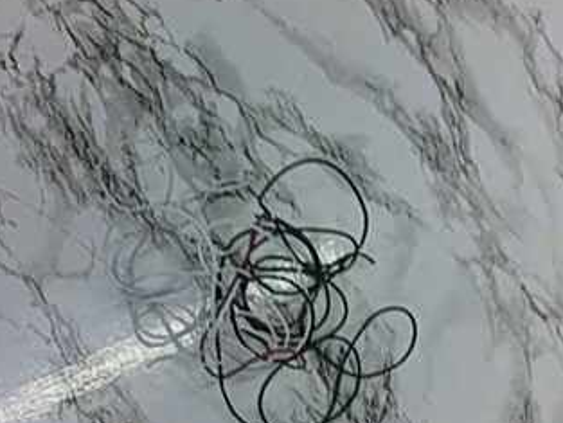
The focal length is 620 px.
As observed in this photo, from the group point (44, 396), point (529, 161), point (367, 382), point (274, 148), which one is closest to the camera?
point (44, 396)

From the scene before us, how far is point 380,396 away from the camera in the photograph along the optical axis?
0.351 meters

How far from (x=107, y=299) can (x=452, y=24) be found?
31.1 cm

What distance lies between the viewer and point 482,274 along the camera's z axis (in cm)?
38.7

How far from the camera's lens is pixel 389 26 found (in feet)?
1.389

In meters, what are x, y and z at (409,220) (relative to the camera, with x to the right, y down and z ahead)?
(0.080, 0.006, 0.386)

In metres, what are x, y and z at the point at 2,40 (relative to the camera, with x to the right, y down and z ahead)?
(-0.178, -0.107, 0.358)

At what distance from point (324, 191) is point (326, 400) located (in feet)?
0.410

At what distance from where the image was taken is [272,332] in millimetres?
346

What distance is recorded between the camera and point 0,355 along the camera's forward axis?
1.022ft

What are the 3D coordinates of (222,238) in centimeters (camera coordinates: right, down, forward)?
(-3.4, 1.6, 35.7)

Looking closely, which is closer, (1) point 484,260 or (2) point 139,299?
(2) point 139,299

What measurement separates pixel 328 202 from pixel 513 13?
23.3cm

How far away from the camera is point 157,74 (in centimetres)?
37.5

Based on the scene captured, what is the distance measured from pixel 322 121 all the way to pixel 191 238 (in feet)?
0.370

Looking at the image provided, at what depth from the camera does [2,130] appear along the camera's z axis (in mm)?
344

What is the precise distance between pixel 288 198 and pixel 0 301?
0.178 meters

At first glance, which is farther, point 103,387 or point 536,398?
point 536,398

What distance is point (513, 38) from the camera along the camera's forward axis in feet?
1.469

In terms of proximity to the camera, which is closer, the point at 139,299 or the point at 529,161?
the point at 139,299

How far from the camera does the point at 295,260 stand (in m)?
0.363

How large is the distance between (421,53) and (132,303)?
26.0cm

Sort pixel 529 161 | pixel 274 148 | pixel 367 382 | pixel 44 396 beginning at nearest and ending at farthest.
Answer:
pixel 44 396 → pixel 367 382 → pixel 274 148 → pixel 529 161
